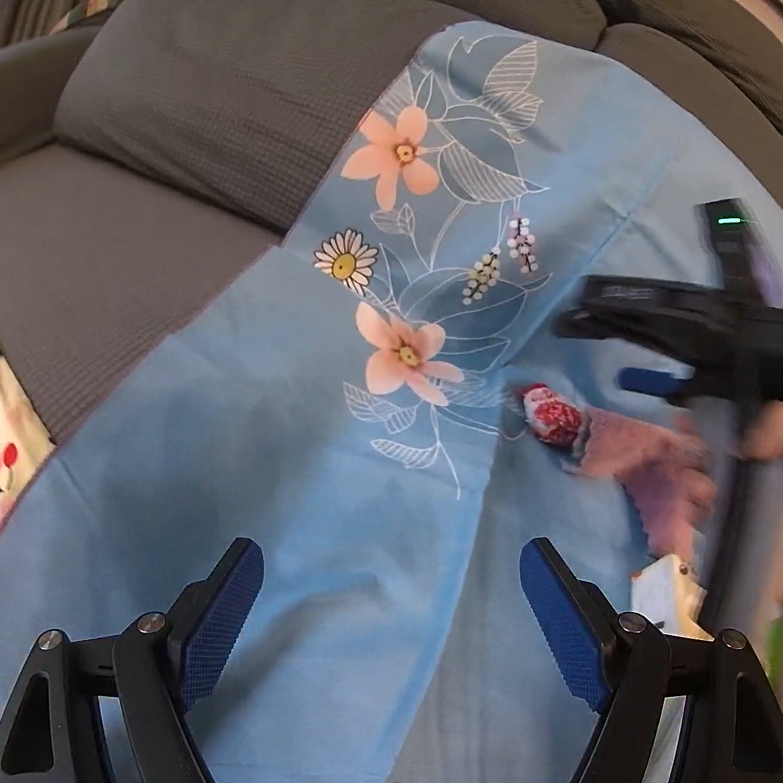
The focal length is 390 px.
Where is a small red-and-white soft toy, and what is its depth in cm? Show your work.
Position in the image: (551, 418)
Opposite edges: (536, 437), (563, 397)
Apparent size = sqrt((563 - 536)^2 + (437 - 397)^2) = 48 px
True size ≈ 3.9 cm
Distance = focal length * true size / apparent size = 390 * 3.9 / 48 = 31.7 cm
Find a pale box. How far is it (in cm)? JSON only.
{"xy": [665, 600], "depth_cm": 21.7}
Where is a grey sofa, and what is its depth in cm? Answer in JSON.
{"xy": [155, 160], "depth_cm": 28.4}
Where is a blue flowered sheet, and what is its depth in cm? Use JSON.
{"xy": [334, 485], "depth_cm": 23.1}
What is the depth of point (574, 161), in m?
0.251
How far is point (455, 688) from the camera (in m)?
0.170
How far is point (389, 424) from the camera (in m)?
0.276
